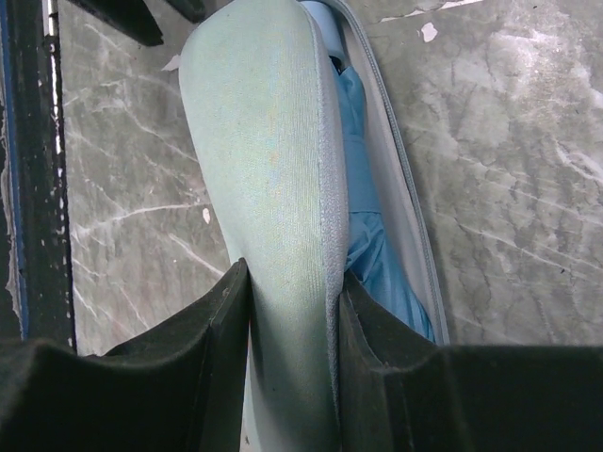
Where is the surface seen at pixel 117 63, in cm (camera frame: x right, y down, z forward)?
(-11.5, -10.2, 25.6)

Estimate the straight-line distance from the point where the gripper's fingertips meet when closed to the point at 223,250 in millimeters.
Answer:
85

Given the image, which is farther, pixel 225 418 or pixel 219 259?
pixel 219 259

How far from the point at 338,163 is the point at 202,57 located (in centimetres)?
6.5

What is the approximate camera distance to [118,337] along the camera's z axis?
0.28m

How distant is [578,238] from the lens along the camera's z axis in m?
0.14

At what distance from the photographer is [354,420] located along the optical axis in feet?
0.28

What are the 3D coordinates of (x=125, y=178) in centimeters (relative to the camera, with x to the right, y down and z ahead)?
(-11.1, -3.0, 26.1)

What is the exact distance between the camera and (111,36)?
10.15 inches

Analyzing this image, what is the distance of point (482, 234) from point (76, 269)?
273 millimetres

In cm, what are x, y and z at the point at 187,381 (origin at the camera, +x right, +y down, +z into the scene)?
(-2.0, 2.8, 7.3)

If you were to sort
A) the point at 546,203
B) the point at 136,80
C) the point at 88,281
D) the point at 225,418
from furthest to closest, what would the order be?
1. the point at 88,281
2. the point at 136,80
3. the point at 546,203
4. the point at 225,418

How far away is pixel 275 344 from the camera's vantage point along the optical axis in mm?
119

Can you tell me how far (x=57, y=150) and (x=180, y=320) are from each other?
0.862 feet

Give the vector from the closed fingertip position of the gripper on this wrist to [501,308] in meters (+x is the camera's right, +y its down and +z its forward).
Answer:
(0.079, 0.014, 0.005)

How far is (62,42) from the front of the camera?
0.935 ft

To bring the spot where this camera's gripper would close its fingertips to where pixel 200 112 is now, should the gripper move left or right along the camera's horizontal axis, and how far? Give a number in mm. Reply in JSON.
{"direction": "left", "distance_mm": 33}

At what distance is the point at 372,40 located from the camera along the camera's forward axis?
0.17 meters

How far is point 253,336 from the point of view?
128mm

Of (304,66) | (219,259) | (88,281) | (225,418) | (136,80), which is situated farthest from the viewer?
(88,281)

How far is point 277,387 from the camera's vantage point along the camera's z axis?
0.391 ft

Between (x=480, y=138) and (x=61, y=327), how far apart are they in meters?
0.32

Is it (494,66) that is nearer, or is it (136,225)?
(494,66)

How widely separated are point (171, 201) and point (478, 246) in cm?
16.9

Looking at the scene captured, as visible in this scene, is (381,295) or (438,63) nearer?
(381,295)

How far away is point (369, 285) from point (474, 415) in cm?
10.1

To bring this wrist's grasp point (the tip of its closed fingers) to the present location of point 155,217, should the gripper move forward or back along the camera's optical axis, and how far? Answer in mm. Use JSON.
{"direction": "forward", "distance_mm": 100}
